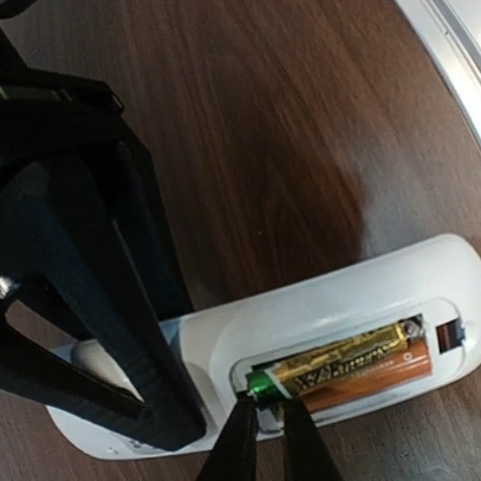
Drawing a vertical divider line midway between the golden battery at [292, 377] and the golden-orange battery at [413, 363], which side of it is the golden battery at [292, 377] on, left or right?
Left.
Ignoring the half of the frame that the golden-orange battery at [413, 363] is in, which half remains to look at, left or right?
Left.
